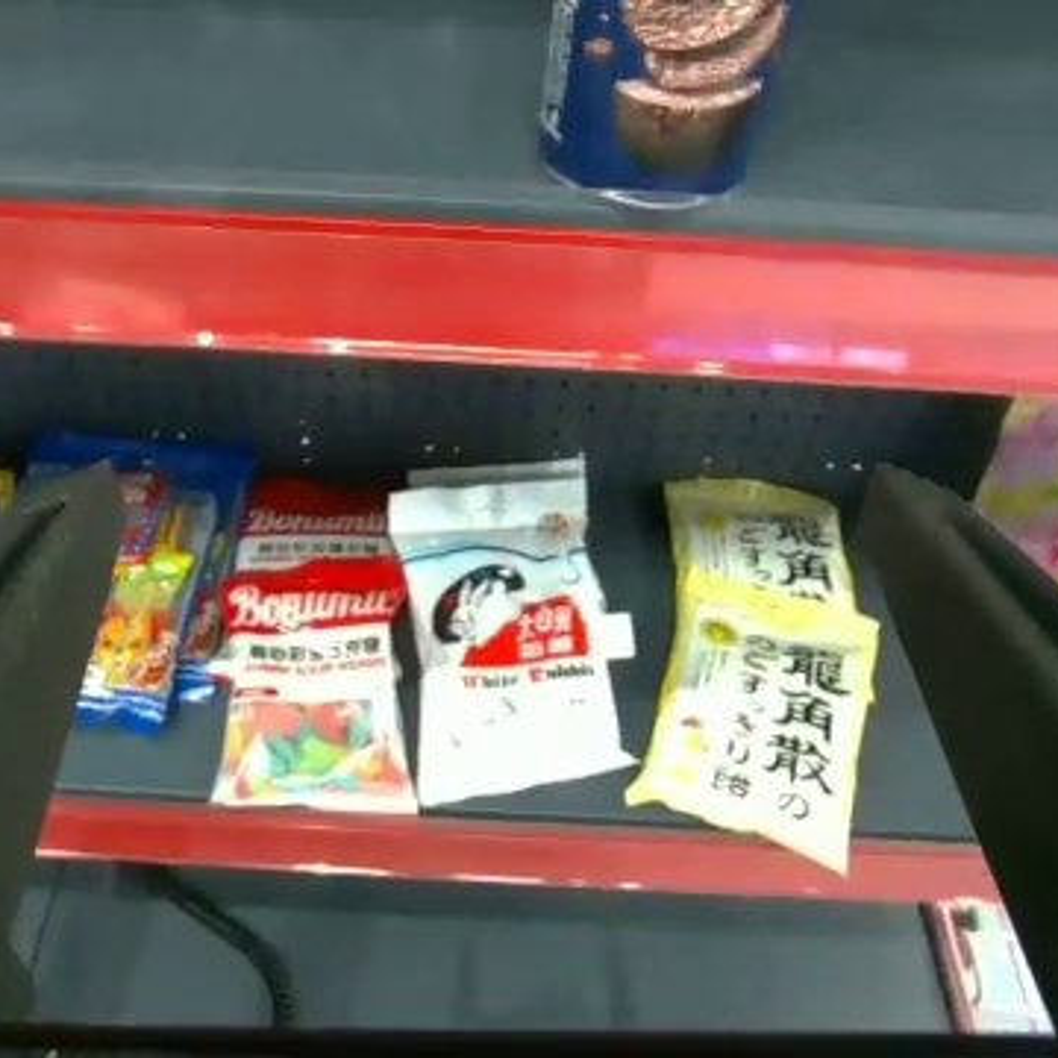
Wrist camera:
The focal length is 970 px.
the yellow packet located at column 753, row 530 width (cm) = 12.7
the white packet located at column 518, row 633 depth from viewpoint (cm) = 64.5
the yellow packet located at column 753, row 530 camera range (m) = 0.736
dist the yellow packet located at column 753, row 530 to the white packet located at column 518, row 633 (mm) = 220
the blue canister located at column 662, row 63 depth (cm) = 25.6
